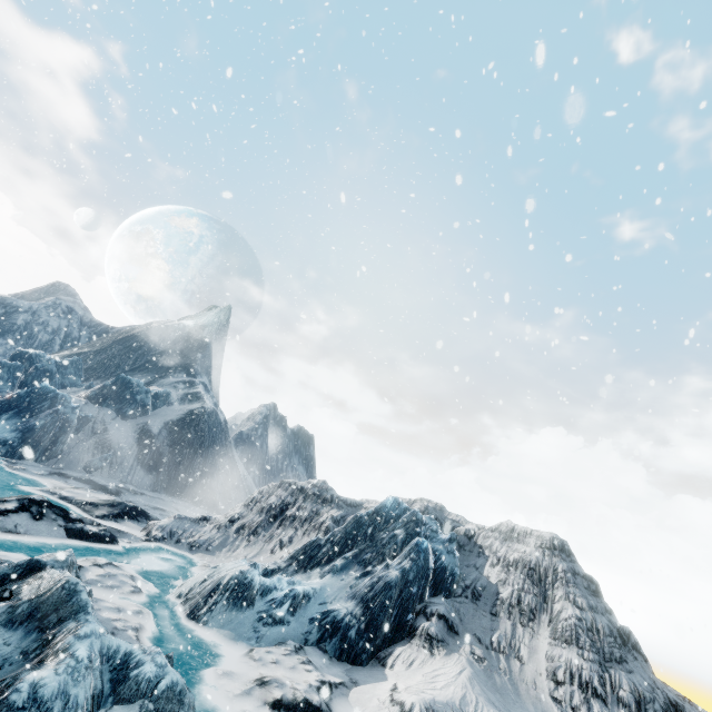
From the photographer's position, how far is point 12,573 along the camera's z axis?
676 centimetres

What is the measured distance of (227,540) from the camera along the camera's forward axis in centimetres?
1819

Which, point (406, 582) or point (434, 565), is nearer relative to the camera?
point (406, 582)

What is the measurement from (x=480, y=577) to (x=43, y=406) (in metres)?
36.3

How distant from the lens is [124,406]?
3859 cm

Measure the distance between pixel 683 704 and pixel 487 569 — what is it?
593cm

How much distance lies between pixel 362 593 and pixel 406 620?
5.30ft

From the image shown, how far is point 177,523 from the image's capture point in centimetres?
1842

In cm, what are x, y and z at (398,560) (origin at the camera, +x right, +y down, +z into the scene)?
(162, 772, 1347)

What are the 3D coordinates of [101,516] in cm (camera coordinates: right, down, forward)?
(-1251, 791, 1752)

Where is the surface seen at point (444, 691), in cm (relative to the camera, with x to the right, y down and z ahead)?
(215, 817, 867)

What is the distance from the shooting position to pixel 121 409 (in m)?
38.2

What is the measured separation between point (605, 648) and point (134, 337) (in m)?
63.9

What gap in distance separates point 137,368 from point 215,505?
27.7m

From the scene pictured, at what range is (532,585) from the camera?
12.7 meters

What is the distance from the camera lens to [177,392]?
4778 cm

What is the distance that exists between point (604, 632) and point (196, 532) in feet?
57.3

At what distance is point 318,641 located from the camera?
10227 mm

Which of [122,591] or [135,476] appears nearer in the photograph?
[122,591]

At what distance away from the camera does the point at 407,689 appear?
868cm

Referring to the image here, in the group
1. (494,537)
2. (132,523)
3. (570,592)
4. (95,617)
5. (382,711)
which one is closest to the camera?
(95,617)

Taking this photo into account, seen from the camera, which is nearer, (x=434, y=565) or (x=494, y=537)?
(x=434, y=565)

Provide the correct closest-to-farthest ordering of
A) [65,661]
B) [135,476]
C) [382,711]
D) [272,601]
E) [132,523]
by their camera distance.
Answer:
[65,661] → [382,711] → [272,601] → [132,523] → [135,476]
